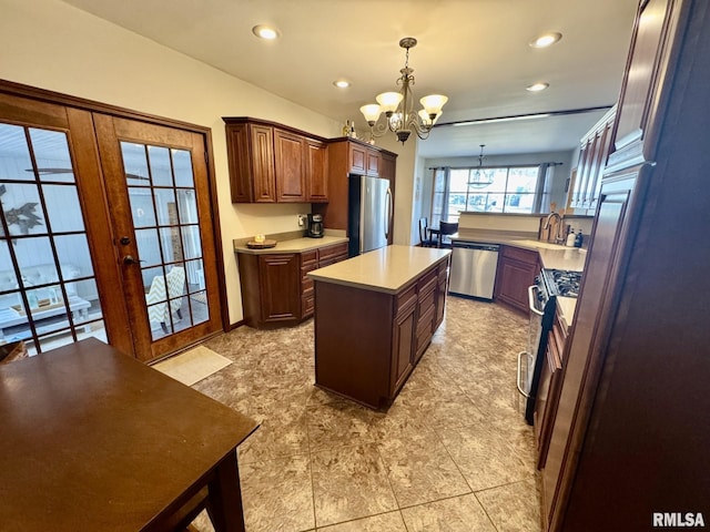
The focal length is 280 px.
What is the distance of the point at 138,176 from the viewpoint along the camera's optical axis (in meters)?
2.26

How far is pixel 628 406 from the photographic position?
793 mm

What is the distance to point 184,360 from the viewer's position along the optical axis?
99.9 inches

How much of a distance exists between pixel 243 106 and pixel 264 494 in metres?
3.29

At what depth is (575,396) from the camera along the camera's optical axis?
0.94m

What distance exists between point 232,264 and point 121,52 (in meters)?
1.87

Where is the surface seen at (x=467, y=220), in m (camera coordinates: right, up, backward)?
(1.78, 0.73, -4.47)

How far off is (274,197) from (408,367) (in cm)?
223

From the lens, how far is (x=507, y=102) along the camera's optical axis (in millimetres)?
3451

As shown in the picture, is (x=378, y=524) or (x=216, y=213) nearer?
(x=378, y=524)

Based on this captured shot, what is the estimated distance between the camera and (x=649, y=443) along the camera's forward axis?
2.64 ft

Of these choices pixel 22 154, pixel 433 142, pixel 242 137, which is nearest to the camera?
pixel 22 154

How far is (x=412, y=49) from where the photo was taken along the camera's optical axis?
2.29 meters

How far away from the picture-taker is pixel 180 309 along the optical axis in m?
2.67

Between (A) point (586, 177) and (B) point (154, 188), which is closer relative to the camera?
(B) point (154, 188)

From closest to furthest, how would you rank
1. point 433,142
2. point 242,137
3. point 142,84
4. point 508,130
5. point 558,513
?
point 558,513
point 142,84
point 242,137
point 508,130
point 433,142

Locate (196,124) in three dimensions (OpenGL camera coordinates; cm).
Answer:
(-144, 128, -257)

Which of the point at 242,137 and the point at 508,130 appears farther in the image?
the point at 508,130

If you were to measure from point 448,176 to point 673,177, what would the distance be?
8507 mm

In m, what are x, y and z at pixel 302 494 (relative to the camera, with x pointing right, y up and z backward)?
(-0.26, -1.14, -1.40)

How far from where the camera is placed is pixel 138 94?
7.13ft

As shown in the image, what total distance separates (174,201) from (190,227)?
0.27 meters

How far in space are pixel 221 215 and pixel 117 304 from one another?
1165 millimetres
